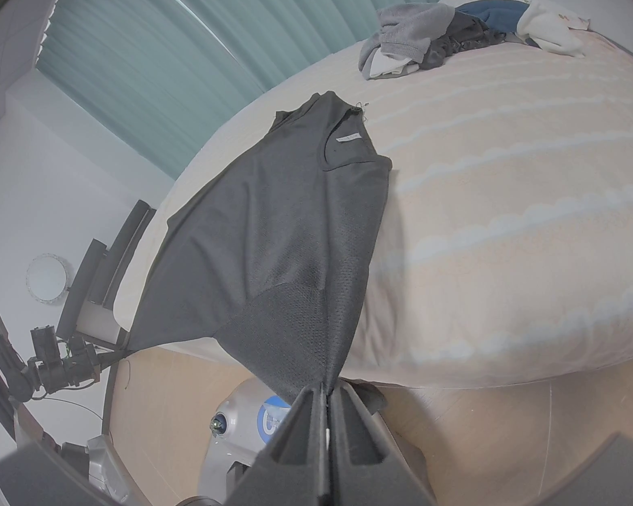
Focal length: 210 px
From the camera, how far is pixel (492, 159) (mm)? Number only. 145
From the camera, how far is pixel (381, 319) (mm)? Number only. 135
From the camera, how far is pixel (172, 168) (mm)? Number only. 2185
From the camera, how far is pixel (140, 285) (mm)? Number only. 521
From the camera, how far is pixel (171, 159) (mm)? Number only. 2060
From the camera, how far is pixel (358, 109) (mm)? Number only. 292
